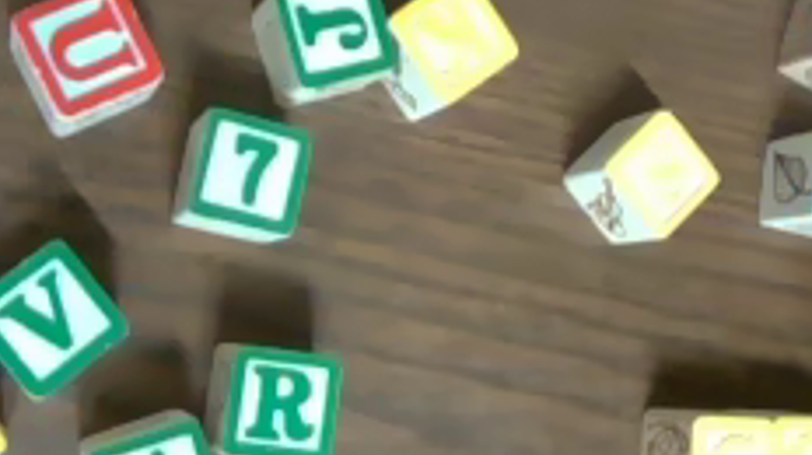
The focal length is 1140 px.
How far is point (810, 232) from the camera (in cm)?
39.3
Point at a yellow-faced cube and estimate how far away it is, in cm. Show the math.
Pixel: (645, 176)
Opposite edges: (595, 224), (687, 133)
Apparent size = √((687 − 595)² + (224 − 133)²) = 129 px
Actual size ≈ 4.0 cm
Depth = focal length × actual size / apparent size = 1140 × 4.0 / 129 = 35.3 cm
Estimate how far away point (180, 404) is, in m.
0.326
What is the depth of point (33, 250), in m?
0.316
